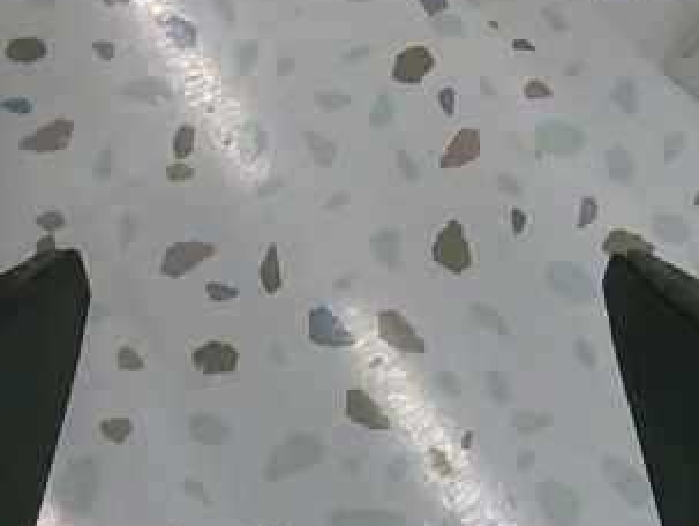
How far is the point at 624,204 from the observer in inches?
14.14

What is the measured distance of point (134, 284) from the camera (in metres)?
0.339

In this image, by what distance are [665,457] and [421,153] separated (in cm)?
24.2

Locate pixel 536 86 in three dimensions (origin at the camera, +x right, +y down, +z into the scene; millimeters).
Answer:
(77, -73, 368)

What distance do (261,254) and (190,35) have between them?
0.315 feet

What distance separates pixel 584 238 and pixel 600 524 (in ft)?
0.343

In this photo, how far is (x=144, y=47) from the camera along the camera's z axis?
14.16 inches

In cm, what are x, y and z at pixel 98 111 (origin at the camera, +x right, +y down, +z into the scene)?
(-9.9, -6.0, 35.3)

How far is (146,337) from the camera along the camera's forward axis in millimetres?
335

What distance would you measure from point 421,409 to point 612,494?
7.5 cm

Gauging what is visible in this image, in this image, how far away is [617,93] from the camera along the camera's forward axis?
369 mm

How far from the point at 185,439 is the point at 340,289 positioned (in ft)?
0.252

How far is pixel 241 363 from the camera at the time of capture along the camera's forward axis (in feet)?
1.101

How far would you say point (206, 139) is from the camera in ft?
1.158

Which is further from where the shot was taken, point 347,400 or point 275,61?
point 275,61

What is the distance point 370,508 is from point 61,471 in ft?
0.355

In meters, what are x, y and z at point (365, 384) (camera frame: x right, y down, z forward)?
(0.006, 0.043, 0.337)

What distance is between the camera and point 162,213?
34.6cm

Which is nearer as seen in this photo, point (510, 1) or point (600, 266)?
point (600, 266)

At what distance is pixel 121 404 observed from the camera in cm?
32.9

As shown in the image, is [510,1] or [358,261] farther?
[510,1]
